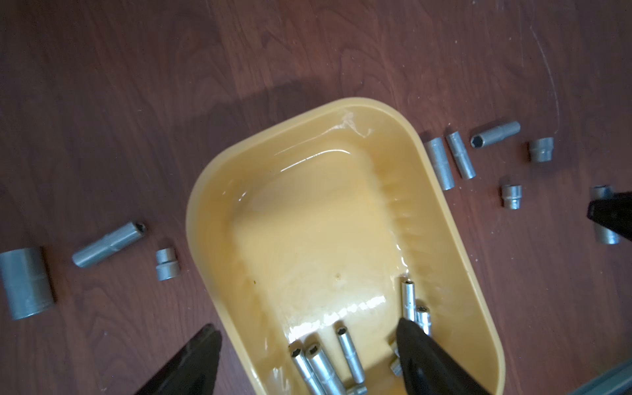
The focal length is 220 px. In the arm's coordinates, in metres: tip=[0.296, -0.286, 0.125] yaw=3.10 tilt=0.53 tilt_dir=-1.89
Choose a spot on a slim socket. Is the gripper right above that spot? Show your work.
Slim socket: at (435, 150)
Going straight down, the gripper lands at: (293, 266)
Gap right in the picture ~ 0.140 m
Gap up in the picture ~ 0.103 m
Picture right, in the arm's axes = (cos(yaw), sin(yaw)) = (cos(3.10), sin(3.10)) = (-0.999, 0.042)
Picture up, in the arm's axes = (-sin(yaw), cos(yaw)) = (-0.042, -0.999)
Move = gap right * picture right + gap up * picture up = 0.140 * (-0.999, 0.042) + 0.103 * (-0.042, -0.999) = (-0.144, -0.097) m
Goal = tip + move = (0.296, -0.286) + (-0.144, -0.097) = (0.152, -0.383) m
Distance to move = sqrt((-0.144)**2 + (-0.097)**2) = 0.174 m
Lined up (within 0.02 m)? 0.174 >= 0.02, so no
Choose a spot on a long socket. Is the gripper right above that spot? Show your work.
Long socket: at (345, 340)
Going straight down, the gripper lands at: (293, 266)
Gap right in the picture ~ 0.047 m
Gap up in the picture ~ -0.062 m
Picture right, in the arm's axes = (cos(yaw), sin(yaw)) = (cos(3.10), sin(3.10)) = (-0.999, 0.042)
Picture up, in the arm's axes = (-sin(yaw), cos(yaw)) = (-0.042, -0.999)
Move = gap right * picture right + gap up * picture up = 0.047 * (-0.999, 0.042) + (-0.062) * (-0.042, -0.999) = (-0.044, 0.064) m
Goal = tip + move = (0.296, -0.286) + (-0.044, 0.064) = (0.252, -0.222) m
Distance to move = sqrt((-0.044)**2 + 0.064**2) = 0.078 m
Lined up (within 0.02 m)? 0.078 >= 0.02, so no
